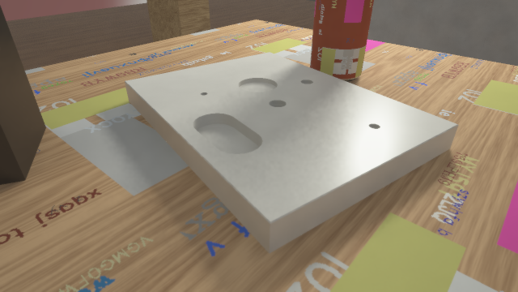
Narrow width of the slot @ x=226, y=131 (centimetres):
3 cm
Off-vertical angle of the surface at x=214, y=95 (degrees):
90°
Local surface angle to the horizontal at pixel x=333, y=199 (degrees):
90°
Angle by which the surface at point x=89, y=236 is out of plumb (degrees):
90°
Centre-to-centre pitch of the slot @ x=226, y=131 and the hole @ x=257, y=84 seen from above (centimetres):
8 cm
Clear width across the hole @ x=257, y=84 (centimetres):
3 cm
